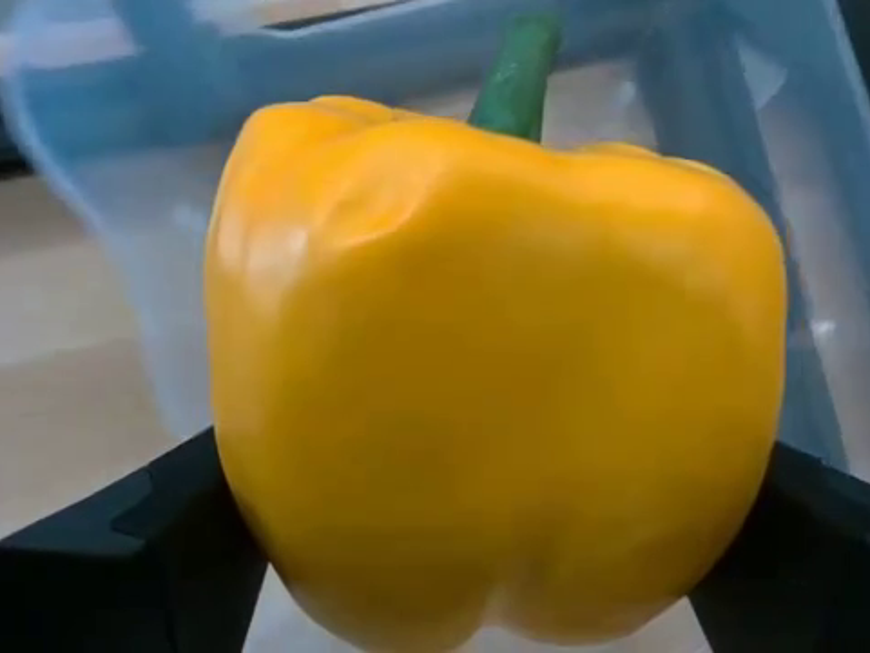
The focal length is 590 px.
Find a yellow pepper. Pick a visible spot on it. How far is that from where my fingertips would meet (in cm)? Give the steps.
Where the fingertips would meet: pixel (478, 426), depth ≈ 10.9 cm
Yellow pepper: pixel (499, 363), depth ≈ 6.2 cm
Forward = object depth - fingertip depth = 6.2 - 10.9 = -4.7 cm
Right of the fingertips ≈ -0.2 cm
Down from the fingertips ≈ -1.5 cm
Total distance = √(forward² + right² + down²) = √((-4.7)² + (-0.2)² + (-1.5)²) = 4.9 cm
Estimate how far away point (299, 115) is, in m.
0.07
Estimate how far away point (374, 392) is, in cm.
6.2
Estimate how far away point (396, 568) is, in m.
0.07
